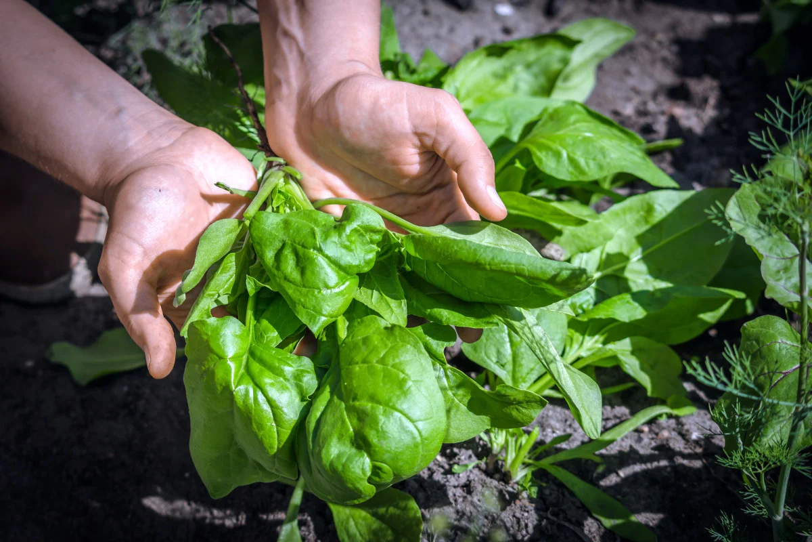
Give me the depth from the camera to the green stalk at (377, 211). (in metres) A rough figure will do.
roughly 0.35 m
